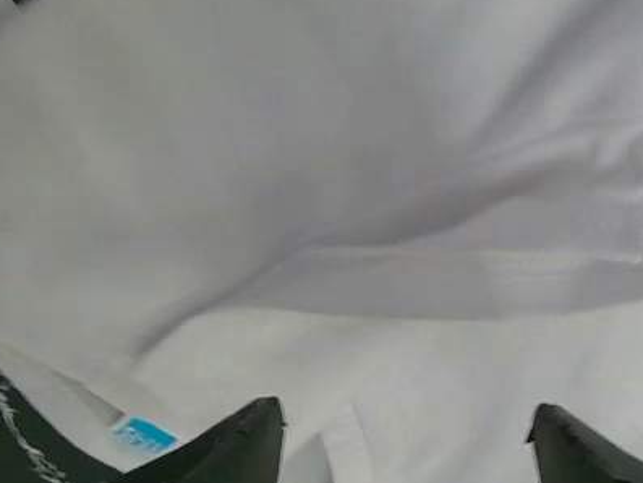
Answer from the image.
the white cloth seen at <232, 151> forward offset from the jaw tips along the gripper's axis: 68 mm
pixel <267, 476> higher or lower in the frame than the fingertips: lower
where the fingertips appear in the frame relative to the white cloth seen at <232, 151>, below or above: below
